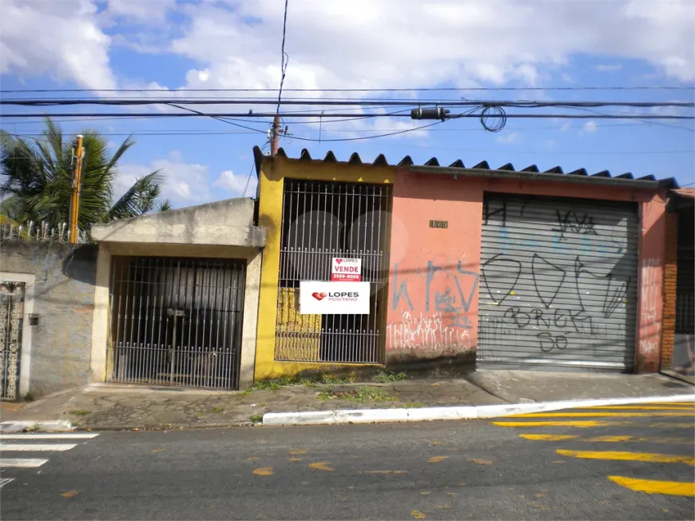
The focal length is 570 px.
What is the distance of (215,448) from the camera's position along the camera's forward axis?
610 cm

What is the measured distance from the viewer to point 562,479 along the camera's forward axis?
4.87m

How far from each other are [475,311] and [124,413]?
5.83 m

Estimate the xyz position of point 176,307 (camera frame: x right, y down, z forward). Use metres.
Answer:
(-2.96, 0.81, 9.81)

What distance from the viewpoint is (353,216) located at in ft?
32.7

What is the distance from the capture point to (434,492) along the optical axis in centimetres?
459

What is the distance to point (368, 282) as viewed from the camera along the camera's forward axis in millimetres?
9734

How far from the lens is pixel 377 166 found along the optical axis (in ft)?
31.9

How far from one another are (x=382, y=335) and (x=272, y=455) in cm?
427

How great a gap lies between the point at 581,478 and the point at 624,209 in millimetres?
6775

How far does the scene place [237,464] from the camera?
17.9 ft

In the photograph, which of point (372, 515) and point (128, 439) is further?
point (128, 439)

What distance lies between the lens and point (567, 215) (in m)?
10.2

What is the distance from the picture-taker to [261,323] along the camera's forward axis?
9492 mm

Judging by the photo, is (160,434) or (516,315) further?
(516,315)

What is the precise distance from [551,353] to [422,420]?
3668 millimetres

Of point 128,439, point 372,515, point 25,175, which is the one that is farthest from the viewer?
point 25,175

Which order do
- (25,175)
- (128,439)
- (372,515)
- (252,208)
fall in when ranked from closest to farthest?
(372,515)
(128,439)
(252,208)
(25,175)

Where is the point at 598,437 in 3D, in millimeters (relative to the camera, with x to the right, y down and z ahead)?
(2730, 1923, 6180)

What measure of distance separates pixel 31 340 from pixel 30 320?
1.08 feet

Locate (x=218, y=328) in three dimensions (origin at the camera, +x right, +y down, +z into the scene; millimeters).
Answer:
(-2210, 1157, 9742)

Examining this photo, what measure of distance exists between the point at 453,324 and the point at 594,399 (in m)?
2.47

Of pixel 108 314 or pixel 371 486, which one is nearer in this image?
pixel 371 486
